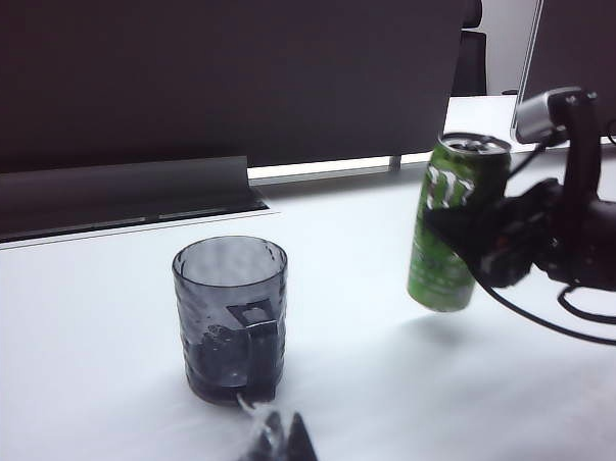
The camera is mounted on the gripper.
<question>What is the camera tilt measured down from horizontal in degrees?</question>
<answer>Approximately 24°</answer>
